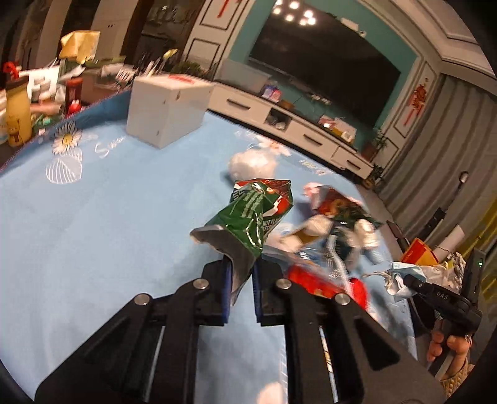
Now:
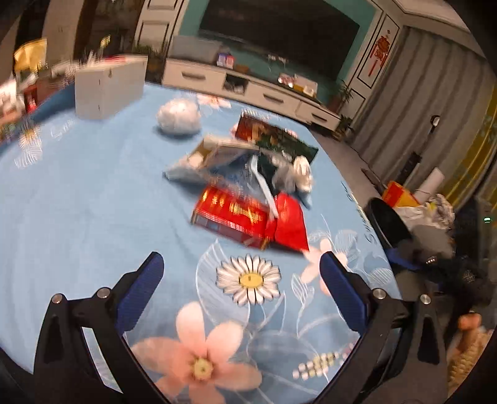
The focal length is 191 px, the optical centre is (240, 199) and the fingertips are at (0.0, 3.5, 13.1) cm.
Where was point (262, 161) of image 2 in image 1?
[339, 241]
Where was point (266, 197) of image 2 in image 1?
[344, 282]
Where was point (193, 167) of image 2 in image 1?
[288, 249]
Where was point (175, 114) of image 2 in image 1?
[254, 168]
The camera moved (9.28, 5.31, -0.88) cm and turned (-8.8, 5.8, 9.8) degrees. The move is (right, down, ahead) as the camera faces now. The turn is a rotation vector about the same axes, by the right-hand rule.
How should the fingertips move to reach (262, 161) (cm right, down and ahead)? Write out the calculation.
Same point in image 1: (339, 241)
Lens distortion: too large to triangulate
Estimated depth ≈ 28.0 cm
Right of the camera = (x - centre x) × depth / focal length = (262 - 240) × 28.0 / 191 = 3.2 cm
Down from the camera = (y - centre y) × depth / focal length = (161 - 199) × 28.0 / 191 = -5.6 cm
From the fingertips = (right, down, depth) - fingertips = (3.2, -5.6, 28.0) - (0.0, 3.5, 13.1) = (3.2, -9.1, 14.9) cm
Between the fingers? no
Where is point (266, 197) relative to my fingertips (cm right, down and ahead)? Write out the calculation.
Same point in image 1: (344, 282)
Lens distortion: too large to triangulate
Estimated depth ≈ 23.6 cm
Right of the camera = (x - centre x) × depth / focal length = (266 - 240) × 23.6 / 191 = 3.2 cm
Down from the camera = (y - centre y) × depth / focal length = (197 - 199) × 23.6 / 191 = -0.2 cm
From the fingertips = (right, down, depth) - fingertips = (3.2, -0.2, 23.6) - (0.0, 3.5, 13.1) = (3.2, -3.7, 10.5) cm
Between the fingers? no
